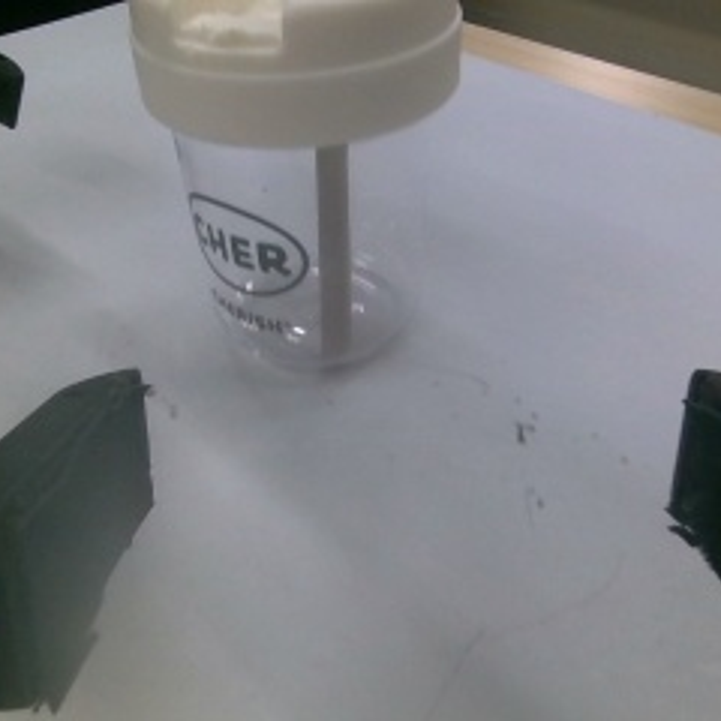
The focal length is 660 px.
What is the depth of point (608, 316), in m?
0.233
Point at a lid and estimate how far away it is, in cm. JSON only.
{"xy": [268, 73], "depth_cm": 13.7}
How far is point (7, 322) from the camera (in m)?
0.239
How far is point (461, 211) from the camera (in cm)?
28.3
